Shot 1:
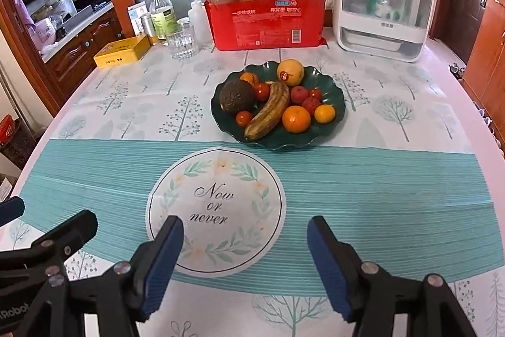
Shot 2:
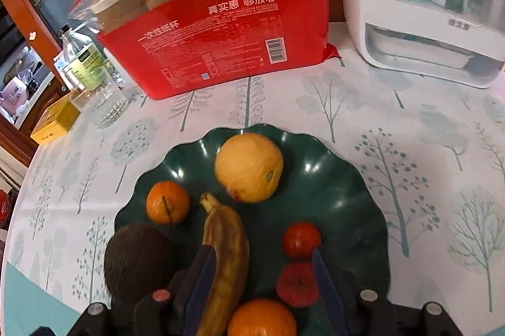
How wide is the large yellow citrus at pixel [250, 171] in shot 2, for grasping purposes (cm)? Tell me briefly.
Somewhere near 5.4 centimeters.
